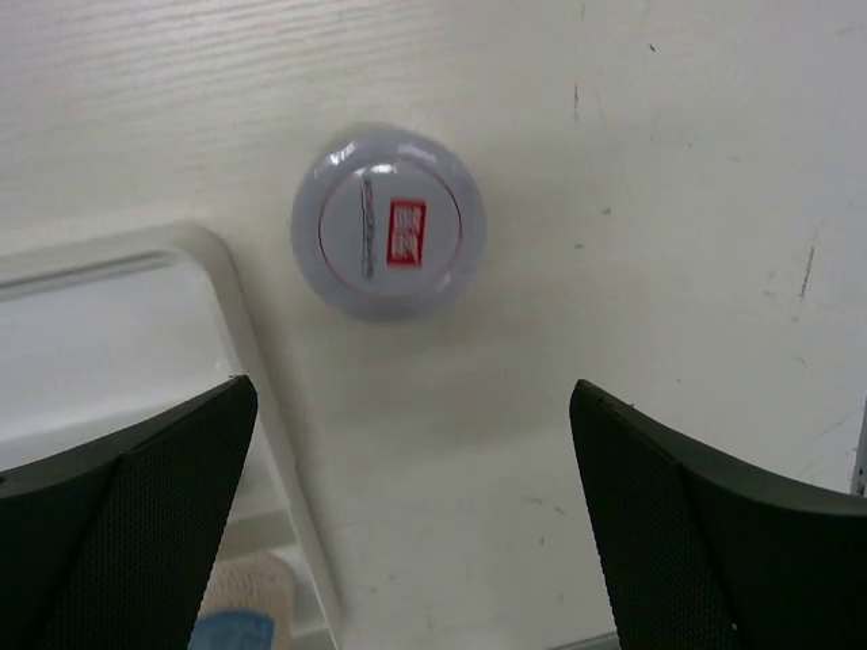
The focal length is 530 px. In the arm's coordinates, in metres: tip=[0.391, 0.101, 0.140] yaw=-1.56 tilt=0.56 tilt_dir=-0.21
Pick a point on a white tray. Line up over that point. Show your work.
White tray: pixel (125, 325)
Where the gripper would land: (387, 281)
Error right in the image ≈ -0.125 m
Error up in the image ≈ -0.017 m
Image right, in the arm's axes = (cos(yaw), sin(yaw)) = (cos(-1.56), sin(-1.56)) = (0.011, -1.000)
Image up, in the arm's axes = (-sin(yaw), cos(yaw)) = (1.000, 0.011)
Move = error right × image right + error up × image up = -0.125 × (0.011, -1.000) + (-0.017) × (1.000, 0.011) = (-0.018, 0.125) m
Goal = tip + move = (0.391, 0.101) + (-0.018, 0.125) = (0.373, 0.226) m
Distance to move = √((-0.018)² + 0.125²) = 0.126 m
Already lined up (within 0.02 m)? 0.126 ≥ 0.02, so no
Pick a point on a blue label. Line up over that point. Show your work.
Blue label: pixel (224, 630)
Where the gripper would land: (387, 281)
Error right in the image ≈ -0.087 m
Error up in the image ≈ -0.163 m
Image right, in the arm's axes = (cos(yaw), sin(yaw)) = (cos(-1.56), sin(-1.56)) = (0.011, -1.000)
Image up, in the arm's axes = (-sin(yaw), cos(yaw)) = (1.000, 0.011)
Move = error right × image right + error up × image up = -0.087 × (0.011, -1.000) + (-0.163) × (1.000, 0.011) = (-0.164, 0.085) m
Goal = tip + move = (0.391, 0.101) + (-0.164, 0.085) = (0.227, 0.186) m
Distance to move = √((-0.164)² + 0.085²) = 0.185 m
Already lined up (within 0.02 m)? 0.185 ≥ 0.02, so no
